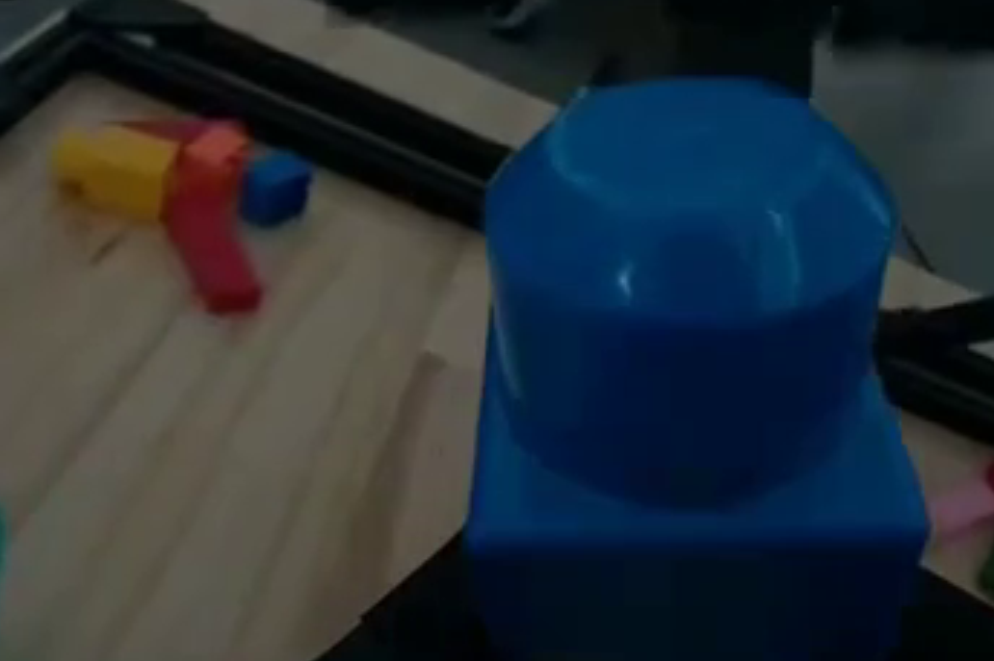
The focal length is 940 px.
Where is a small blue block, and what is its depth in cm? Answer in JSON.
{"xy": [278, 174], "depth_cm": 50.6}
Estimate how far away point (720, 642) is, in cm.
7.2
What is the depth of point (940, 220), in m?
2.802
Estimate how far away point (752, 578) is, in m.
0.068
